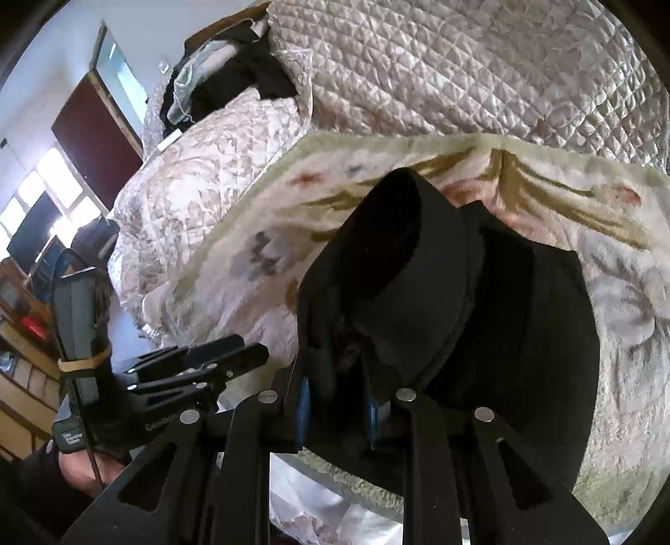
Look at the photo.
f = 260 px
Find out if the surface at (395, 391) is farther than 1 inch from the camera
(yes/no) Yes.
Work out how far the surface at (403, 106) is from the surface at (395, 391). 19.3 inches.
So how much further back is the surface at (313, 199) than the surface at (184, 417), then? 11.3 inches.
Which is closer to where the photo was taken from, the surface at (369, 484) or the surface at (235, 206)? The surface at (369, 484).
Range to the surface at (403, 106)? 15.3 inches.
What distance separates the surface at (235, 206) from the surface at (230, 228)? 2.0 inches.
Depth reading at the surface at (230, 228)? 14.6 inches.
